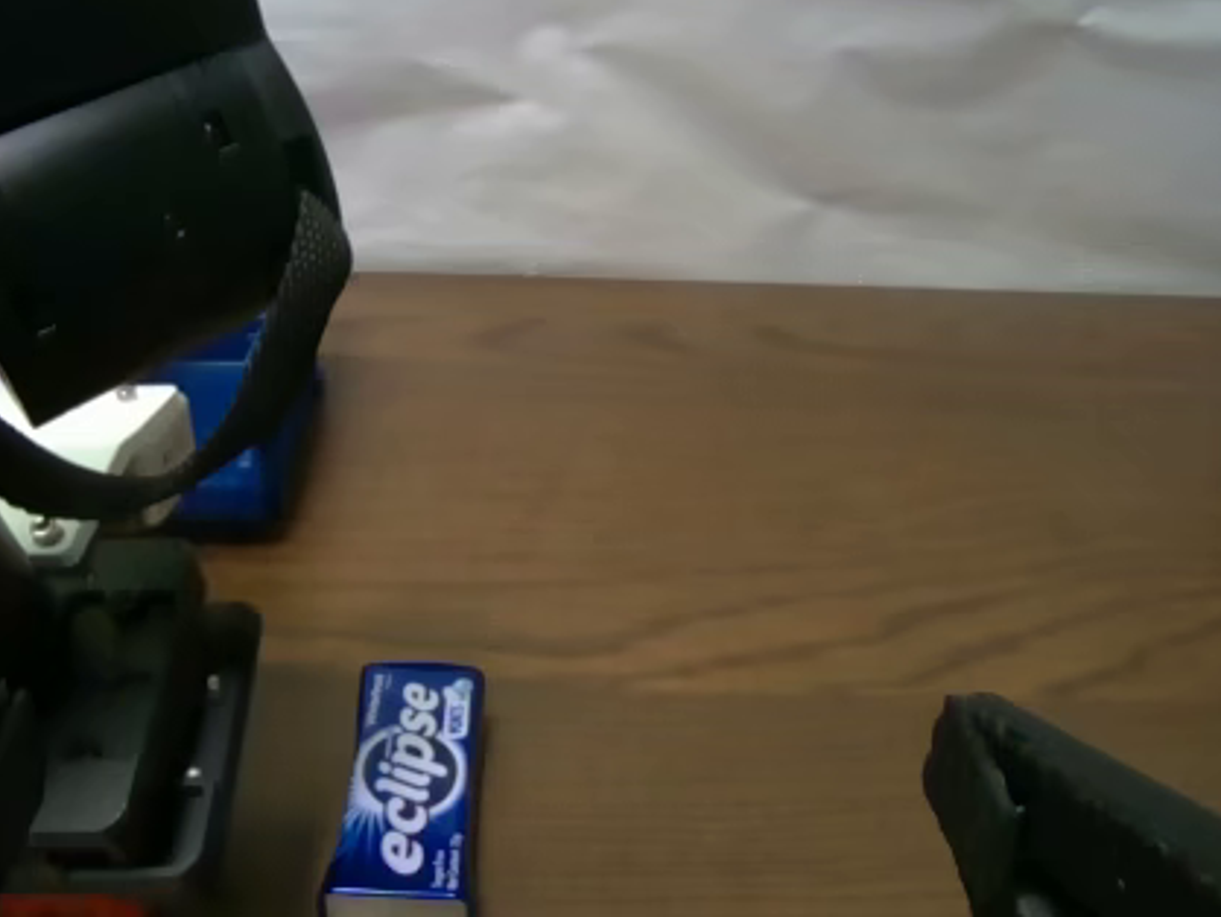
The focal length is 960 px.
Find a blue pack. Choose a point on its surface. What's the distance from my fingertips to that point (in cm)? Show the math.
Where the fingertips would meet: at (496, 694), depth ≈ 9.9 cm
Blue pack: at (404, 845), depth ≈ 24.0 cm
Ahead = object depth − fingertip depth = 24.0 − 9.9 = 14.1 cm
Right of the fingertips ≈ -2.3 cm
Down from the fingertips ≈ 8.1 cm
Distance = √(ahead² + right² + down²) = √(14.1² + (-2.3)² + 8.1²) = 16.4 cm
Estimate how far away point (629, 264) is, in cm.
60.6
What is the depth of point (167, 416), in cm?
24.3
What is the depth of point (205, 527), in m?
0.375
